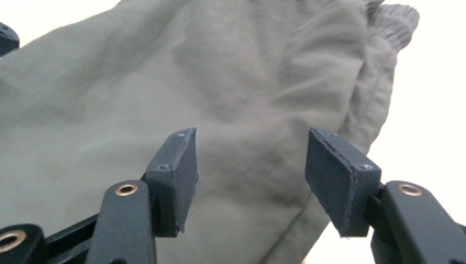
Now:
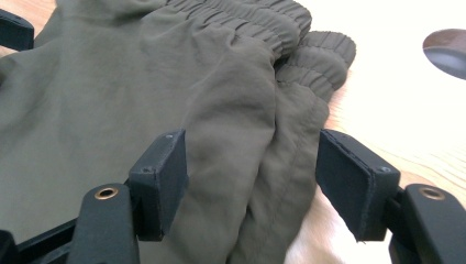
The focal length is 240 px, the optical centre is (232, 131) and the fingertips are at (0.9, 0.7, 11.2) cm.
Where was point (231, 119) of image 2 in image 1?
[329, 51]
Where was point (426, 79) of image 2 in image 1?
out of view
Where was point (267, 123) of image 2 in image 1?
[360, 55]
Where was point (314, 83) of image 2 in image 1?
[388, 38]
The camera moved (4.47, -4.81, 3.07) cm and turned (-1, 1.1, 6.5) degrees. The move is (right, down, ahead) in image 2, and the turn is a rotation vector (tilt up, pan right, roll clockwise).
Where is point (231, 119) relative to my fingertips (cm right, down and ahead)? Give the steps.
Same point in image 1: (329, 51)
Lens distortion: small
Without the rotation = (329, 51) rotated by (1, -1.1, -6.5) degrees = (314, 37)
Shift in x = 314 - 231 = 83 px
Pixels from centre = 314 - 232 = 82 px
Depth = (focal length * move right - pixels from centre * move ahead) / shift = (240 * 4.47 - 82 * 3.07) / 83 = (1072.8 - 251.74) / 83 = 821.06 / 83 = 9.9 cm
Right of the camera = (x - centre x) * depth / focal length = (231 - 232) * 9.9 / 240 = 0.0 cm
Down from the camera = (y - centre y) * depth / focal length = (119 - 131) * 9.9 / 240 = -0.5 cm
From the fingertips = (right, down, depth) - fingertips = (0.0, -0.5, 9.9) - (0.9, 0.7, 11.2) = (-0.9, -1.2, -1.3) cm
Would closing now pinch that exact spot? maybe
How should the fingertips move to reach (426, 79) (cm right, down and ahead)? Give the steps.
Same point in image 1: out of view, so can't triangulate
Depth by eye: about 14.6 cm
Right of the camera: about 12.0 cm
Down from the camera: about -3.2 cm
From the fingertips = (right, down, depth) - fingertips = (12.0, -3.2, 14.6) - (0.9, 0.7, 11.2) = (11.1, -3.9, 3.4) cm
Would closing now pinch that exact spot? no
